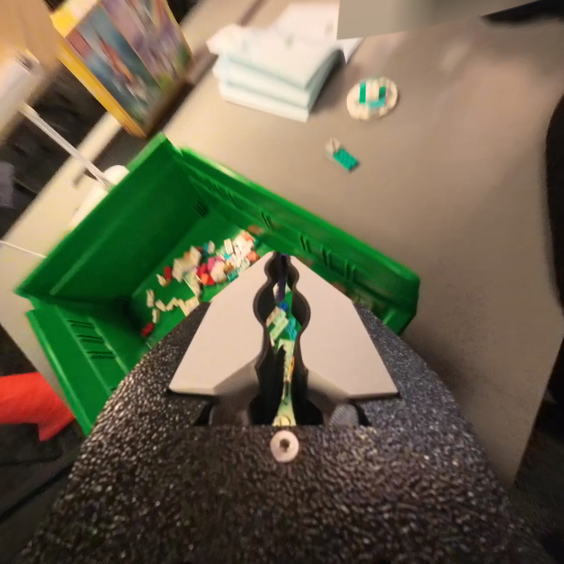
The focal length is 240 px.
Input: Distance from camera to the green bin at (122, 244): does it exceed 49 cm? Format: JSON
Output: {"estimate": false}
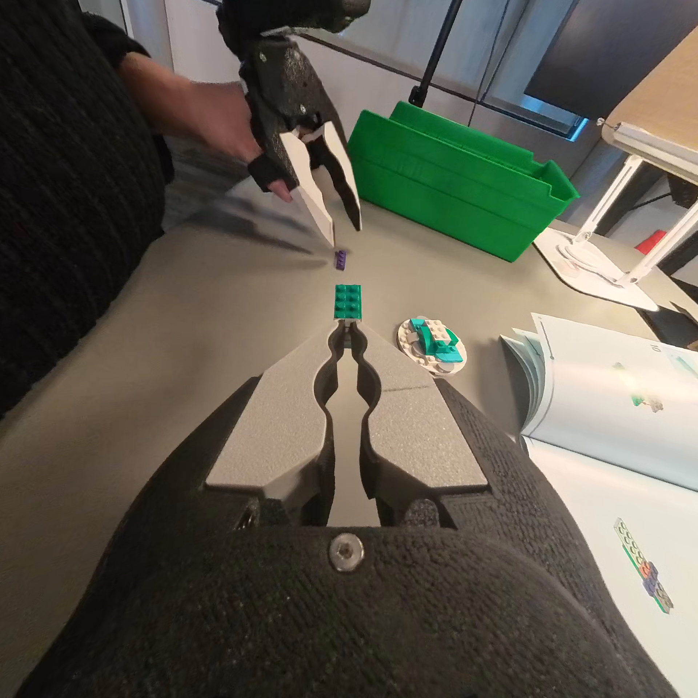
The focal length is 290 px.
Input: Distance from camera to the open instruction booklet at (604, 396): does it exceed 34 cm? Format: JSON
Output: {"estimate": false}
